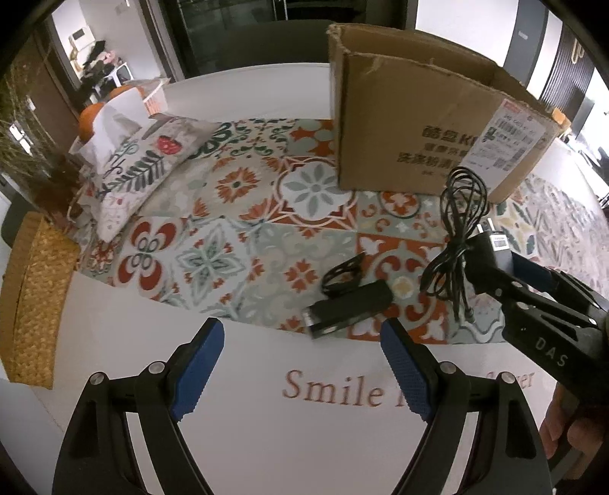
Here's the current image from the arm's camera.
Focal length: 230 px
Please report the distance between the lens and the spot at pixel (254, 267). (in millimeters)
Depth: 215 mm.
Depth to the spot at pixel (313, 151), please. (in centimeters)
About 27.4 cm from the camera.
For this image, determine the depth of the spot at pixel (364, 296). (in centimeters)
Close to 17.0 cm.
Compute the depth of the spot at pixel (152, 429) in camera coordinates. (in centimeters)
About 4.2 cm from the camera.
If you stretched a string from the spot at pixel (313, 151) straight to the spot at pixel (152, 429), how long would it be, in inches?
Approximately 11.9 in.
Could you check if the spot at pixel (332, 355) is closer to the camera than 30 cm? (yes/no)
Yes
